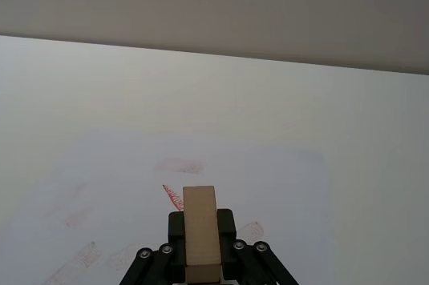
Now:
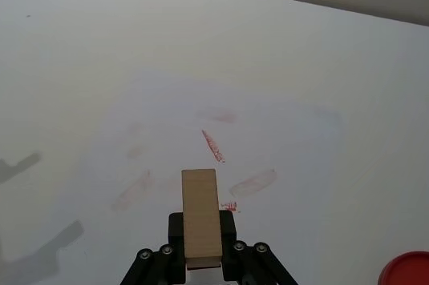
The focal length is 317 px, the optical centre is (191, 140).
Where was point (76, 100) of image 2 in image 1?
[12, 161]
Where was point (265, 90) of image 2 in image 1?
[236, 136]
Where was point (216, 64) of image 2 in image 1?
[178, 114]
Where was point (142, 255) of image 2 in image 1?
on the gripper
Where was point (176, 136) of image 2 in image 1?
[133, 192]
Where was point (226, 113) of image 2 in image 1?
[193, 162]
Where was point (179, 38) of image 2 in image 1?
[137, 93]
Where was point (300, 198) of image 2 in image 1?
[297, 254]
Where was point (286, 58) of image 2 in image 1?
[254, 104]
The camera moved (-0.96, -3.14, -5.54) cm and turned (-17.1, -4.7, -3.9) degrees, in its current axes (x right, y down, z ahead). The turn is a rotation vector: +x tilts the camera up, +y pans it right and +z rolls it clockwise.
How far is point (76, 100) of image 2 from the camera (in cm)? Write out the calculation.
Same point in image 1: (12, 161)
Lens distortion: small
Corrected for the turn = (12, 161) rotated by (17.1, 4.7, 3.9) degrees = (42, 55)
Parallax in y = 55 - 100 = -45 px
Pixels from centre = 55 - 140 = -85 px
Depth = (focal length * move down - pixels from centre * move ahead) / parallax = (317 * (-3.14) - (-85) * (-5.54)) / (-45) = (-995.38 - 470.9) / (-45) = -1466.28 / (-45) = 32.6 cm
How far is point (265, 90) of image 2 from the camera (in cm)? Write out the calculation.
Same point in image 1: (236, 136)
Lens distortion: small
Corrected for the turn = (236, 136) rotated by (17.1, 4.7, 3.9) degrees = (270, 42)
Parallax in y = 42 - 90 = -48 px
Pixels from centre = 42 - 140 = -98 px
Depth = (focal length * move down - pixels from centre * move ahead) / parallax = (317 * (-3.14) - (-98) * (-5.54)) / (-48) = (-995.38 - 542.92) / (-48) = -1538.3 / (-48) = 32.0 cm
